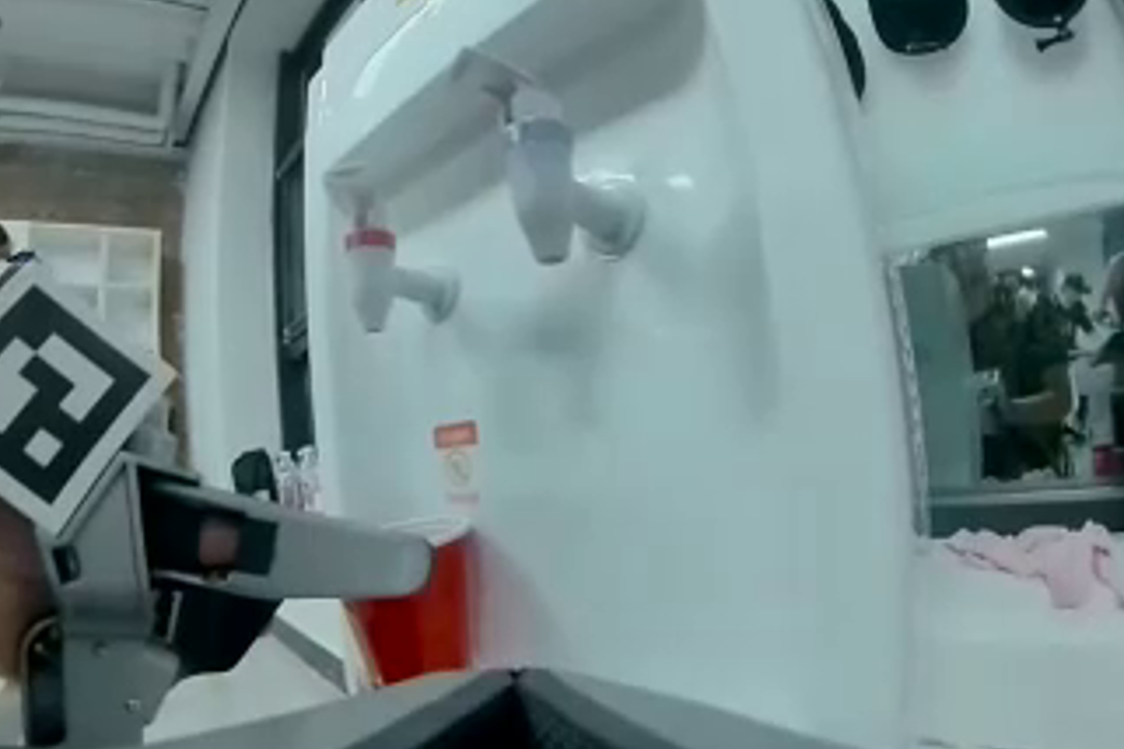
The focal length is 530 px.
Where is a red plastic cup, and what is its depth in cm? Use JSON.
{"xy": [414, 635], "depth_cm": 24.5}
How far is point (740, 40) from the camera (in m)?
0.136
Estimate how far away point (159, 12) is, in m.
1.961
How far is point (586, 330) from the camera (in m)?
0.216
